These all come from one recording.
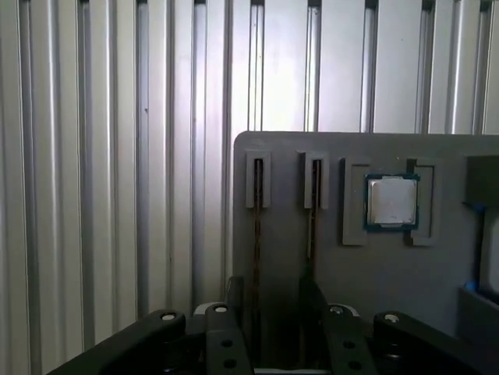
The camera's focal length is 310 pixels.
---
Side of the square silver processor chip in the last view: right.
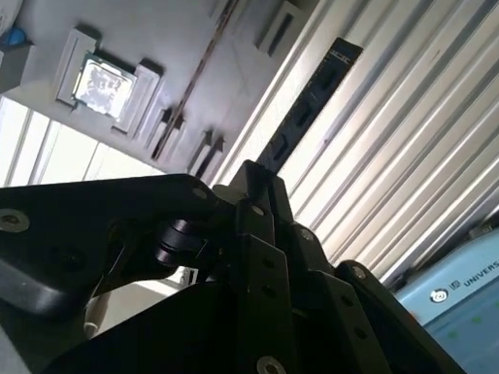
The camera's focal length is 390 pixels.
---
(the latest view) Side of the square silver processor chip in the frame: left.
